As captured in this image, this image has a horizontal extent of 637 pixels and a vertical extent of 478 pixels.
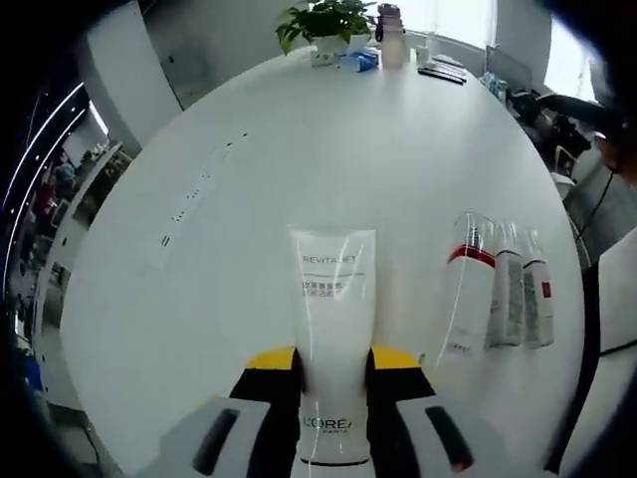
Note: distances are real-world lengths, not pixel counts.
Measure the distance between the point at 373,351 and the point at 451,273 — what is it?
87mm

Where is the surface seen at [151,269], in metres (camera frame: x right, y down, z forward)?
(-0.237, 0.023, 0.209)

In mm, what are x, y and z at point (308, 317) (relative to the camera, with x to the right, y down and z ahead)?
(-11, 34, 107)

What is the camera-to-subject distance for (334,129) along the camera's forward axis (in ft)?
0.922

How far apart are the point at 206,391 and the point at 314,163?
0.279 metres

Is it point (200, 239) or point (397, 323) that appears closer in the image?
point (397, 323)

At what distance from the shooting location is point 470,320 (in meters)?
0.114

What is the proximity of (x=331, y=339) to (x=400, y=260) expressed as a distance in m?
0.102

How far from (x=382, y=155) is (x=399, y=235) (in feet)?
0.392

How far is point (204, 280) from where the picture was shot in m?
0.191

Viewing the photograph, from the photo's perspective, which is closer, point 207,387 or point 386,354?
point 386,354

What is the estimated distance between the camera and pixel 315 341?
105 millimetres

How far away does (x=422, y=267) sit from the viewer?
17.1 centimetres

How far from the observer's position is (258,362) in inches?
3.42

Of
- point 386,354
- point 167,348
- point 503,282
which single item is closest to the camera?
point 386,354

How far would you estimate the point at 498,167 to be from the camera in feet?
0.720

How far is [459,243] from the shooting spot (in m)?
0.146

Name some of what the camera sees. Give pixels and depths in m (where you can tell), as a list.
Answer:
- plant (326, 22)
- white tabletop (299, 179): 0.236 m
- white tube (333, 330): 0.105 m
